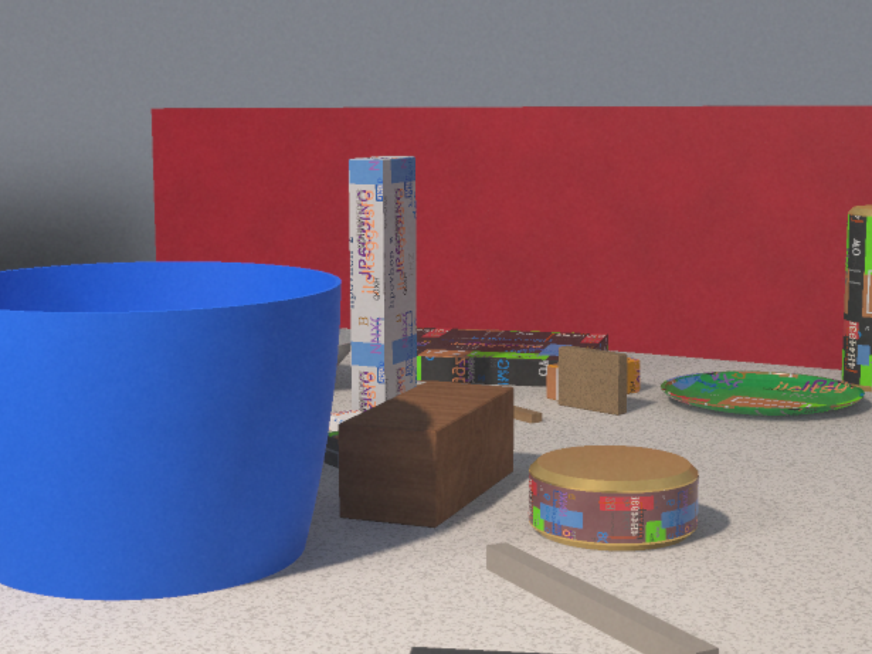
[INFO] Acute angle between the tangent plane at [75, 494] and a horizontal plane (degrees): 79 deg
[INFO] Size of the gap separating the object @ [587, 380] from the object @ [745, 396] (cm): 3.5 centimeters
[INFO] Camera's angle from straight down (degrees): 81 deg
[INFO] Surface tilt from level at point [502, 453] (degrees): 90 deg
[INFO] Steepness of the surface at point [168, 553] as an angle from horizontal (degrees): 78 deg
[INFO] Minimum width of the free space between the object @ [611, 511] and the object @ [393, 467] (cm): 4.1 centimeters
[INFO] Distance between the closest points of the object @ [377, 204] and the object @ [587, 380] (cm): 10.3 centimeters
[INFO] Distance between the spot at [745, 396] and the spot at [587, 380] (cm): 12.3 centimeters
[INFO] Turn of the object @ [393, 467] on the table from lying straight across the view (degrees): 69 deg
